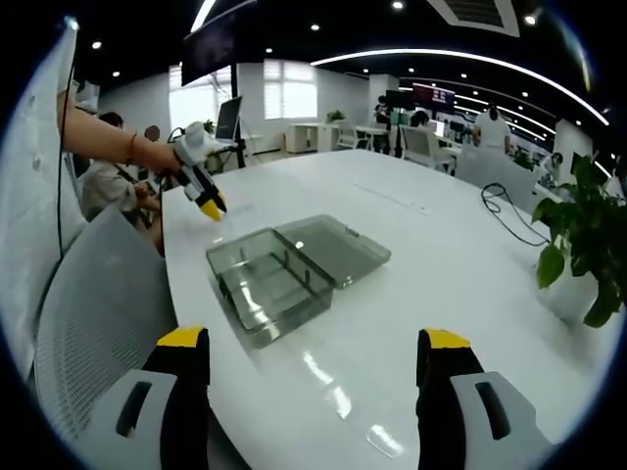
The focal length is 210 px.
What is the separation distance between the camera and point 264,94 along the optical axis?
4.11m

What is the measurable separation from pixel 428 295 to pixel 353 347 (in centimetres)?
14.5

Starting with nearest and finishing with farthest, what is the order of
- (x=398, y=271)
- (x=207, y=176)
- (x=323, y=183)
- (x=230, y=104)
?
(x=398, y=271), (x=207, y=176), (x=323, y=183), (x=230, y=104)

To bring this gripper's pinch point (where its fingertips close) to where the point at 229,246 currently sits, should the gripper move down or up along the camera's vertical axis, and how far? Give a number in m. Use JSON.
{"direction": "up", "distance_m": 0.051}

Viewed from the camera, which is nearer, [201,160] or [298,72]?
[201,160]

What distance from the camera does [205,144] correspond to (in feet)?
1.06

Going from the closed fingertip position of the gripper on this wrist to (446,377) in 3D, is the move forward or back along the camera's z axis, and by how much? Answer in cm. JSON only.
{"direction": "back", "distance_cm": 6.8}

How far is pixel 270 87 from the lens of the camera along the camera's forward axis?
410.4 centimetres

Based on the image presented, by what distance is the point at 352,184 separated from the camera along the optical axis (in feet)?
2.18

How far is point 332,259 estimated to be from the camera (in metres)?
0.30

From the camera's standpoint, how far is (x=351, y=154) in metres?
1.12

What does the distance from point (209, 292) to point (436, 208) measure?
59.8cm

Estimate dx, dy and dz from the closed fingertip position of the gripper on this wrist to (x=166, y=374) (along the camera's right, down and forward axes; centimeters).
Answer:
(-6.9, -0.2, -6.7)

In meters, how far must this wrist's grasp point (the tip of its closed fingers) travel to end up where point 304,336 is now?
0.11

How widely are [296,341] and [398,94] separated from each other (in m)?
4.11

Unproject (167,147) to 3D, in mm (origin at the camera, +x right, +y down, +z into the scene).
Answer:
(-287, -179, 299)

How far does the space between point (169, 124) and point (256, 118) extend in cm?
212.8

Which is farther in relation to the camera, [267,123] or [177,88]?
[267,123]

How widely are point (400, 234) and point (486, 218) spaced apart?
380mm

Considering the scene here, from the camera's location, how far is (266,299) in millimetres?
270

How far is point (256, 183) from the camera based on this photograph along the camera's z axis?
0.68 m

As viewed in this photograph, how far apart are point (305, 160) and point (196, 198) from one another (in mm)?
715

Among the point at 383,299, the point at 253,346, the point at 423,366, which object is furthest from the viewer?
the point at 383,299

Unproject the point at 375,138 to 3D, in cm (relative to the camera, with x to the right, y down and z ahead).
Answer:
(120.6, -198.3, 361.2)

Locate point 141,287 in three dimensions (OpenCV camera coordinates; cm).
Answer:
(-26.5, 7.4, 22.9)

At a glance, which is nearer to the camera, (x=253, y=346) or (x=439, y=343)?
(x=439, y=343)

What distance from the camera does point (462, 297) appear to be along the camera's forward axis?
25.7cm
